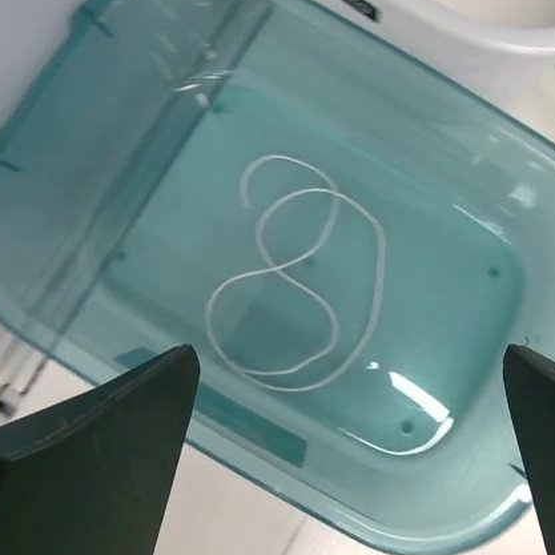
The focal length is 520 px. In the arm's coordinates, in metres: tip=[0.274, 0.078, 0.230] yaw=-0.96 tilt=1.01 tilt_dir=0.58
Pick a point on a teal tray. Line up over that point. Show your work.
Teal tray: pixel (125, 89)
Going straight down, the gripper lands at: (341, 358)
Gap right in the picture ≈ -0.141 m
Gap up in the picture ≈ 0.175 m
Picture right, in the arm's axes = (cos(yaw), sin(yaw)) = (cos(-0.96), sin(-0.96)) = (0.574, -0.819)
Picture up, in the arm's axes = (-sin(yaw), cos(yaw)) = (0.819, 0.574)
Move = gap right * picture right + gap up * picture up = -0.141 * (0.574, -0.819) + 0.175 * (0.819, 0.574) = (0.062, 0.216) m
New position = tip + move = (0.274, 0.078) + (0.062, 0.216) = (0.336, 0.294) m
Distance to move = sqrt(0.062^2 + 0.216^2) = 0.225 m
Lined up already (within 0.02 m)? 0.225 >= 0.02, so no
